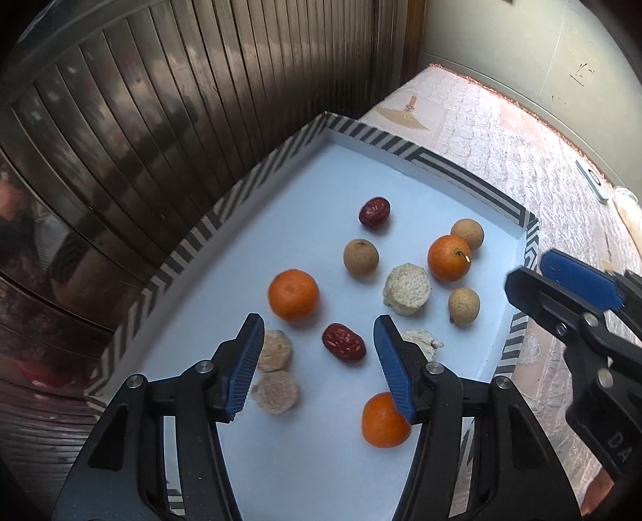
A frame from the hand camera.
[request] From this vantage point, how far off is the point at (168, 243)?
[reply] Its depth is about 251 millimetres.
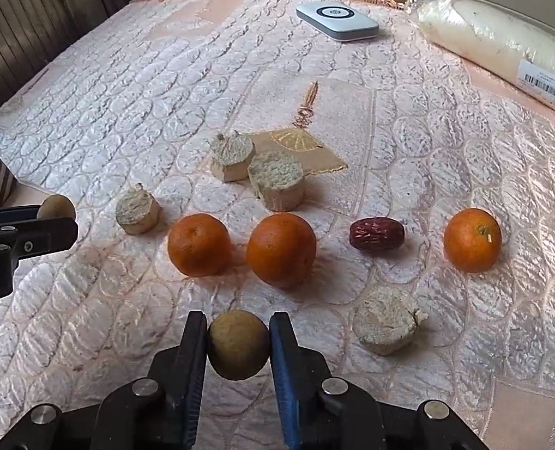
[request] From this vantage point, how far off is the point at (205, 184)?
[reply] Its depth is about 209 millimetres.
